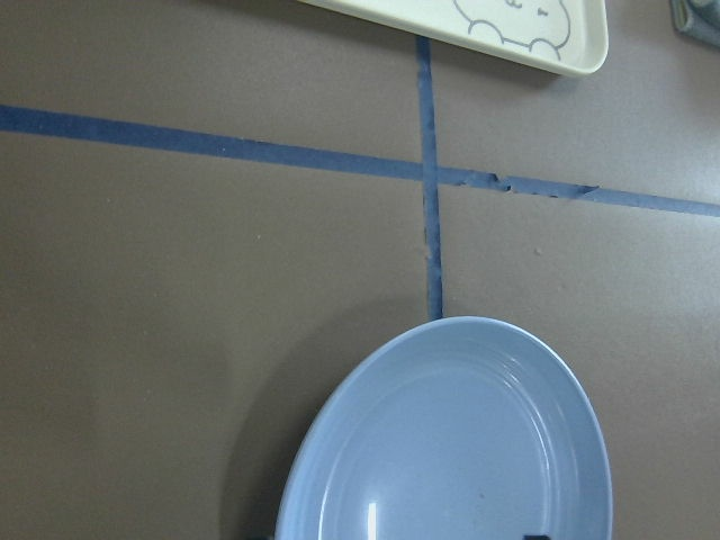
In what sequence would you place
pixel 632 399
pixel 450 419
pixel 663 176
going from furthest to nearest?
pixel 663 176
pixel 632 399
pixel 450 419

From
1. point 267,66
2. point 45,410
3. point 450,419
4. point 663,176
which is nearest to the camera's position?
point 45,410

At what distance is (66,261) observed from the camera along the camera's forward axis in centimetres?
20.1

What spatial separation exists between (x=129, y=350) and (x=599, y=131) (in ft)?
1.073

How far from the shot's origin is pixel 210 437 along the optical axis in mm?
221

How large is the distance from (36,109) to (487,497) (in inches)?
10.92

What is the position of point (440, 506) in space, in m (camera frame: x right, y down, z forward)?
(0.040, 0.118, 0.265)

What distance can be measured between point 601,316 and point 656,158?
0.140 meters

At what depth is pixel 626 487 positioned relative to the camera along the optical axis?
0.341 meters

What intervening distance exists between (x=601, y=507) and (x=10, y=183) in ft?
1.081

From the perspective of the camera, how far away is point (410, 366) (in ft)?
0.845

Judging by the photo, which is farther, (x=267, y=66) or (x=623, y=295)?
(x=623, y=295)

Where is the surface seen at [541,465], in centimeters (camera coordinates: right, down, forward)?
(10.4, 11.0, 30.0)

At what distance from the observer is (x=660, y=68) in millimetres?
408

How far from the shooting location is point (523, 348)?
28.2 cm

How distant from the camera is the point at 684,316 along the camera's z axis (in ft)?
1.281

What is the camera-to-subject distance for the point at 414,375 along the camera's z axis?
0.263 metres

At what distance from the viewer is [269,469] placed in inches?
9.09

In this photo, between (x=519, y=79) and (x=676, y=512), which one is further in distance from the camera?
(x=676, y=512)

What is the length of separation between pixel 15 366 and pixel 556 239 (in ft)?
0.963

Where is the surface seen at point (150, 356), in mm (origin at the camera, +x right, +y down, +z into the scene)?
(-85, 34, 212)

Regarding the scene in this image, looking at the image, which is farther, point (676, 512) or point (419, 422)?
point (676, 512)

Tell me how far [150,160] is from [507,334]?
7.53 inches
